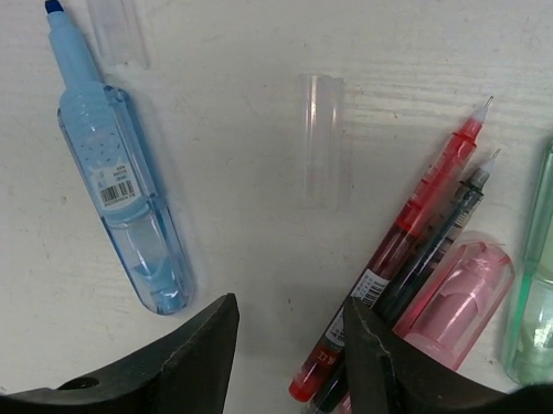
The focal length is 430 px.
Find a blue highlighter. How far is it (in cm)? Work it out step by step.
Pixel: (120, 121)
Endpoints: (78, 169), (146, 142)
Span in the image = √((146 − 78)² + (169 − 142)²) = 73 px
Physical span ≈ 2.6 cm
Distance from the camera = focal length × physical span / span in the image = 430 × 2.6 / 73 = 15.3 cm
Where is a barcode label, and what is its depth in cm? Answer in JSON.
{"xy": [117, 191], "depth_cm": 15.2}
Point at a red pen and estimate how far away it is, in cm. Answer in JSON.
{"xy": [396, 254], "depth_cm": 14.5}
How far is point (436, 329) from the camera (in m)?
0.146
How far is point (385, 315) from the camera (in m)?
0.151
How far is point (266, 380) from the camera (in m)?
0.174
